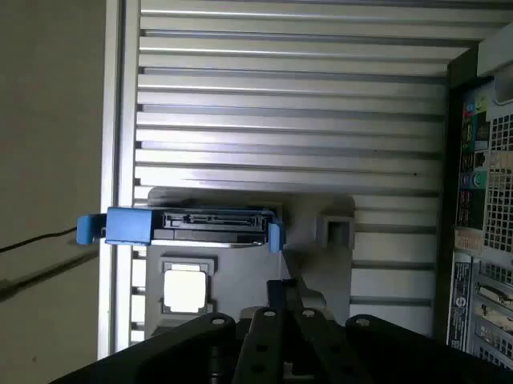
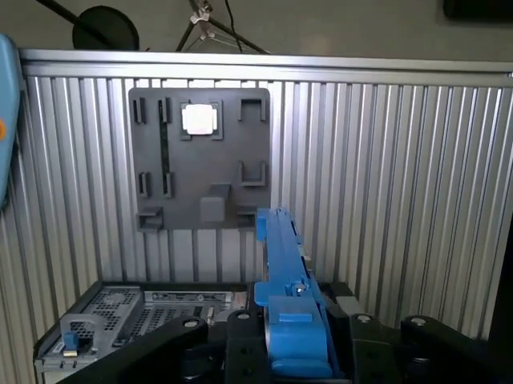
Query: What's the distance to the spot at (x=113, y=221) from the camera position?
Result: 0.495 meters.
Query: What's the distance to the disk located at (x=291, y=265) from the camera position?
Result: 0.156 meters.
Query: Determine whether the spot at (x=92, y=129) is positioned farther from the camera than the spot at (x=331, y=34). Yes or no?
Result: No.
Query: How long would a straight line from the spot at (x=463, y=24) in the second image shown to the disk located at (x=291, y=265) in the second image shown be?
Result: 1.539 meters.
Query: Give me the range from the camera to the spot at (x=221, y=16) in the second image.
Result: 1.197 meters.
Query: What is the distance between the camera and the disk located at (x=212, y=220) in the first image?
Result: 0.187 meters.
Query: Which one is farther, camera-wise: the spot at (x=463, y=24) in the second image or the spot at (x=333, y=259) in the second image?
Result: The spot at (x=463, y=24) in the second image.
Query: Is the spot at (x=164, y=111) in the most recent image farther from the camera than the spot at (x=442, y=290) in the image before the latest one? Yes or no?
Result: Yes.
